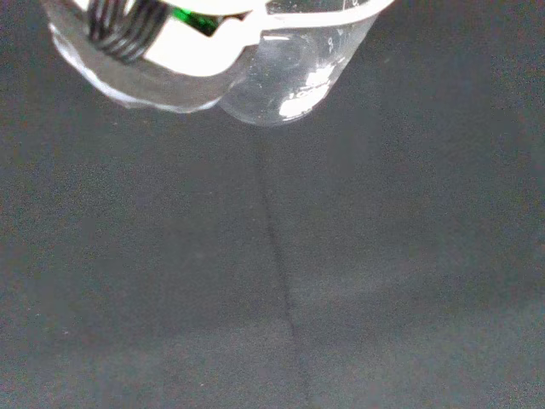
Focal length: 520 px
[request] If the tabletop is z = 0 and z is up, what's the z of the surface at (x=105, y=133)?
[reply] 0.0 inches
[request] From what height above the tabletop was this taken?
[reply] 12.8 inches
